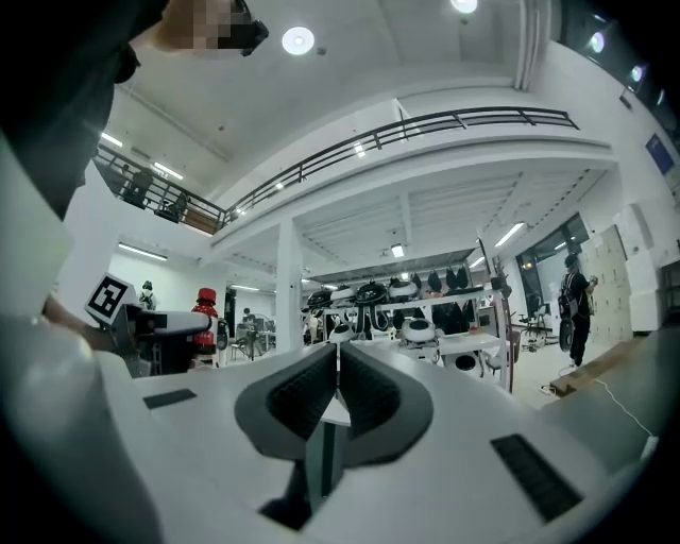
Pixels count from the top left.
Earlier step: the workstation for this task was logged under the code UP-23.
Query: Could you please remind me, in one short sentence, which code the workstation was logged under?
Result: The workstation was logged under the code UP-23.
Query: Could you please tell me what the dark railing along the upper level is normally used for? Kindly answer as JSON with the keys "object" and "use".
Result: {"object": "railing", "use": "keeping people from falling off the edge of a raised floor"}
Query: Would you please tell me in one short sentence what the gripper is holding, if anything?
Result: I can't see any object held between the gripper's jaws.
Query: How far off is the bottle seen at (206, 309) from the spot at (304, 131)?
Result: roughly 13.8 feet
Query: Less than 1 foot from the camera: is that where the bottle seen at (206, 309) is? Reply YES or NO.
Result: YES
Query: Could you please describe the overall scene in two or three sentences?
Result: This is a wide fisheye view of a bright, white indoor workspace with an upper level edged by a dark railing. A black two-fingered gripper is in the foreground, with a red bottle-shaped object on the left and a rack of black and white equipment behind. A person in dark clothing stands on the right, and there are more people in the background.
